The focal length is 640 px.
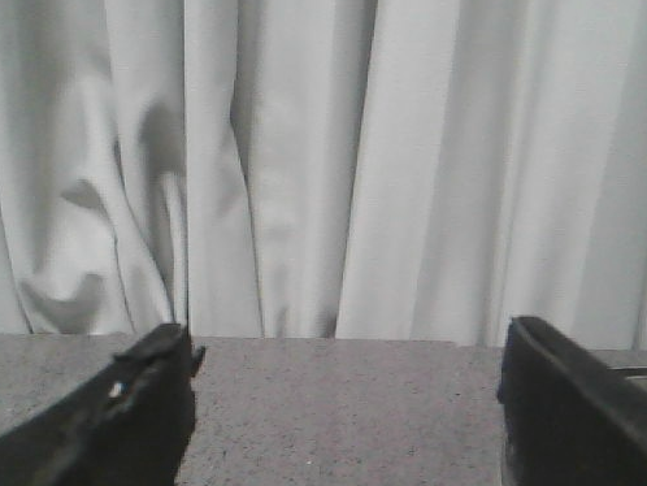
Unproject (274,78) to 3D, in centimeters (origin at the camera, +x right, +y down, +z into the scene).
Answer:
(-4.8, -16.3, 63.1)

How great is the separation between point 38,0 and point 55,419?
0.62 m

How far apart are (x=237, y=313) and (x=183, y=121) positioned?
208mm

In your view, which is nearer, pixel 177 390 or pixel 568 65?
pixel 177 390

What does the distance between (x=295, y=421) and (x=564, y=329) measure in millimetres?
319

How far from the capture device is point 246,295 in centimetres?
68.4

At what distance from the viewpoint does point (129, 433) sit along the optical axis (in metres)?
0.08

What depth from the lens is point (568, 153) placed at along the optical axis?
2.043 ft

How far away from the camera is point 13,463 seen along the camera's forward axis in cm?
7.0

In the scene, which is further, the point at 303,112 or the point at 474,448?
the point at 303,112

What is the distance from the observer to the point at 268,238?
679 mm

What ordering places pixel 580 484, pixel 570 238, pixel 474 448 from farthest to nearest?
1. pixel 570 238
2. pixel 474 448
3. pixel 580 484

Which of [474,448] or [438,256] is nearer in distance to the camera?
[474,448]

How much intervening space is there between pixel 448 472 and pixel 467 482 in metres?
0.02

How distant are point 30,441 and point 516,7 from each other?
62.5 centimetres

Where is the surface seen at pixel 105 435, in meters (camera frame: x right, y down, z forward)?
(-0.025, 0.022, 0.077)

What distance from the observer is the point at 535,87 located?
625 millimetres

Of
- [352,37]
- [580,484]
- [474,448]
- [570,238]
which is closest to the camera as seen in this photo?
[580,484]

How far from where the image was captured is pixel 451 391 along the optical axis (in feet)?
1.99

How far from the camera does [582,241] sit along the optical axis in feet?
2.13

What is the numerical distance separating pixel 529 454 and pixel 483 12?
1.850 feet

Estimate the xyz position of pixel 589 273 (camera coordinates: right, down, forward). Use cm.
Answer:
(27.6, 3.2, 66.1)

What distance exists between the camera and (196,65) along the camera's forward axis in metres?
0.59
